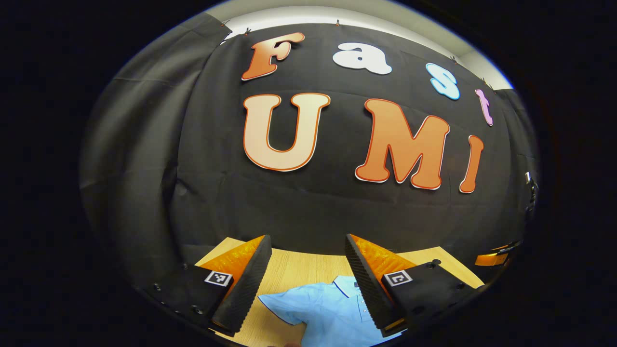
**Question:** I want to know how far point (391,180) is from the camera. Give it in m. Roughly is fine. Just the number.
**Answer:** 0.48

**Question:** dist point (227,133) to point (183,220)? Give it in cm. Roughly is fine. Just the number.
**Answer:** 47

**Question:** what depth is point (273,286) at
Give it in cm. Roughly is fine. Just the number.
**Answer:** 36

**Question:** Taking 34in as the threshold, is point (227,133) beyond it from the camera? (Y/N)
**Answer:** N.

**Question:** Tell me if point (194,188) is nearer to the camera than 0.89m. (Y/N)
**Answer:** Y.

